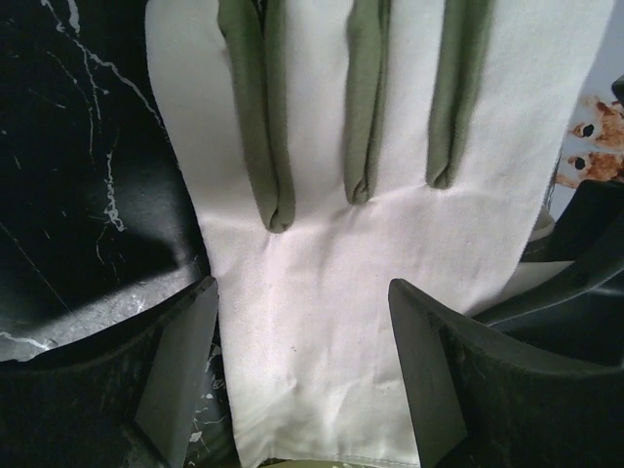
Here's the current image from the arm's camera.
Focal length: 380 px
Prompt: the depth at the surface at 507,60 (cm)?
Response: Its depth is about 14.0 cm.

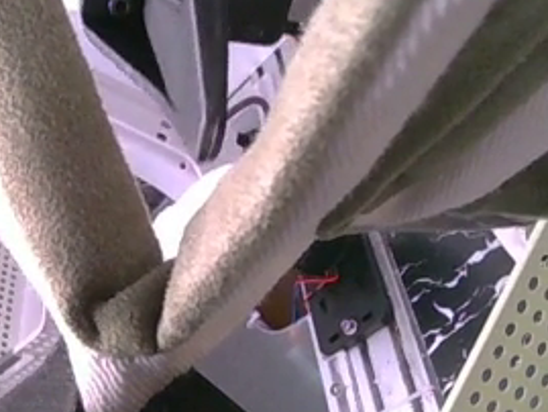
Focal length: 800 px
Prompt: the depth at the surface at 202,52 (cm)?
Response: Its depth is about 16.9 cm.

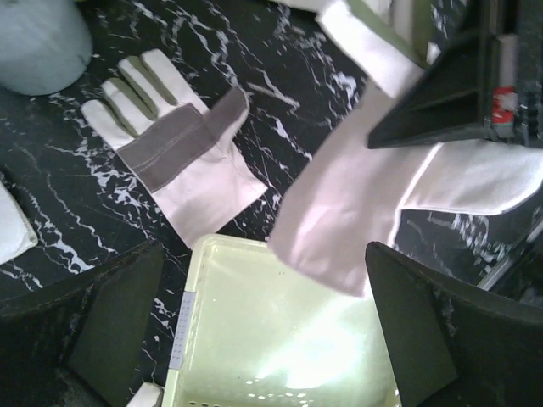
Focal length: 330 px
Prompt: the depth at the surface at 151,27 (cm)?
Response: Its depth is about 47.2 cm.

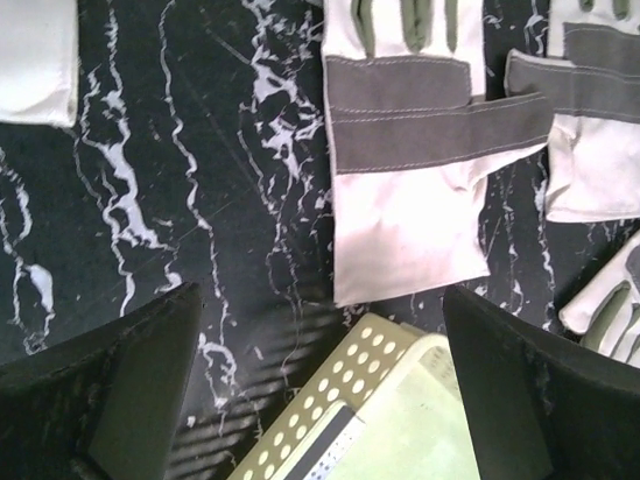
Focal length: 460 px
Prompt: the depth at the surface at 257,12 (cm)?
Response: Its depth is about 27.5 cm.

